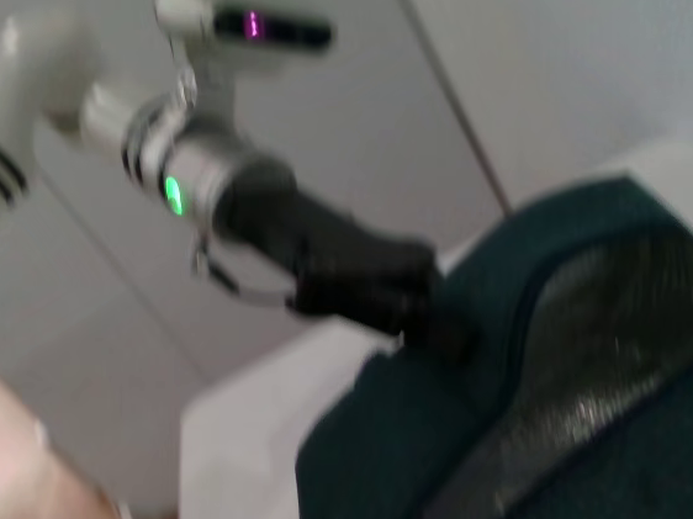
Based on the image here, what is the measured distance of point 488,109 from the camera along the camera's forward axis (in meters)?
1.22

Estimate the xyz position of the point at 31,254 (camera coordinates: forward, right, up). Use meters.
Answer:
(1.543, -0.645, 0.010)

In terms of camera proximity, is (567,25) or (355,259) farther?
(567,25)

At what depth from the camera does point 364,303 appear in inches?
14.26

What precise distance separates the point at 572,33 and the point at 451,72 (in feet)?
1.69

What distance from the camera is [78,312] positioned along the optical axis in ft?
5.26

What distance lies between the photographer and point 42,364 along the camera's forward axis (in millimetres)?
1632

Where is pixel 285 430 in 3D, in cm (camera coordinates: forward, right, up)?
(65.1, -5.3, -15.0)

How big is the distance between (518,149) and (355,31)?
1.419 feet

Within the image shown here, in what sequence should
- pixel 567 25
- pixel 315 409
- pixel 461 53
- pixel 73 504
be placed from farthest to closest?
pixel 73 504, pixel 461 53, pixel 567 25, pixel 315 409

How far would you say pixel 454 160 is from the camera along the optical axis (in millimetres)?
1546

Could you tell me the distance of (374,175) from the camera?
1.56m

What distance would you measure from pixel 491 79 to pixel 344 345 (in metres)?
0.57

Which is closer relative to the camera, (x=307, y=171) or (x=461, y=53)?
(x=461, y=53)

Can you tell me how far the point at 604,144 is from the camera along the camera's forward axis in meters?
0.89

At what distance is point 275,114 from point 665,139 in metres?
0.92

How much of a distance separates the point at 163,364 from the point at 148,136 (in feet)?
4.29

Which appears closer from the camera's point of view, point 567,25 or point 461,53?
point 567,25

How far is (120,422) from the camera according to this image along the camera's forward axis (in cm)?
171.5

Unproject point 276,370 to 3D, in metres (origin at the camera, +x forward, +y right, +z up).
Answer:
(0.745, -0.070, -0.111)

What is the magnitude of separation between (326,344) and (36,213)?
992 millimetres

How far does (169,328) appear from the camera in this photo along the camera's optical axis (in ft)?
5.38

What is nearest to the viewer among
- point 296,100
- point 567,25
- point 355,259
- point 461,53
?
point 355,259
